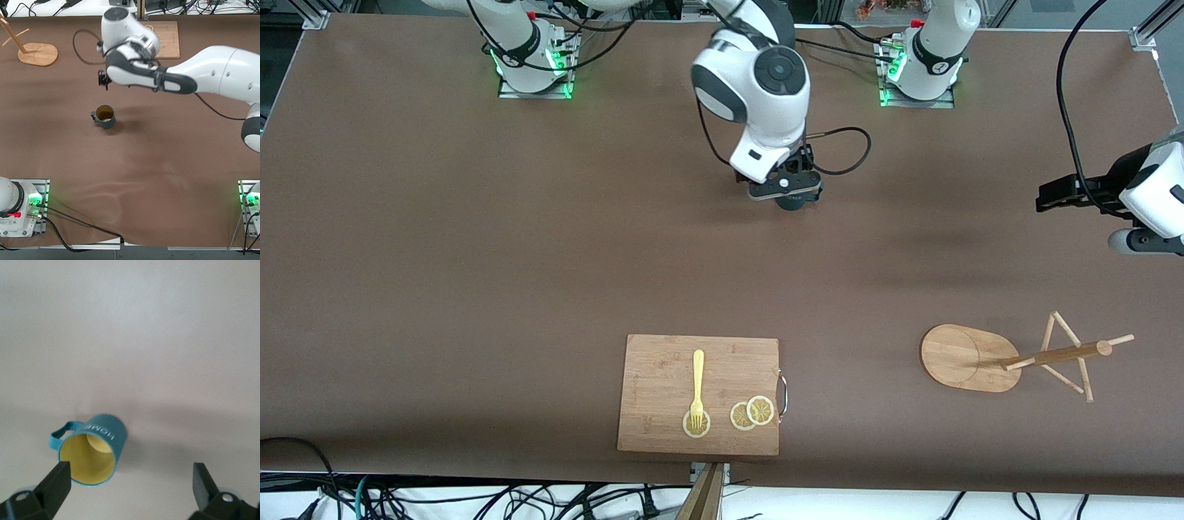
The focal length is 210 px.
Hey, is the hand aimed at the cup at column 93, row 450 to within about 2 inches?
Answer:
nope
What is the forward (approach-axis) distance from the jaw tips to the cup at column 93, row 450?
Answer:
Looks like 8.1 inches.
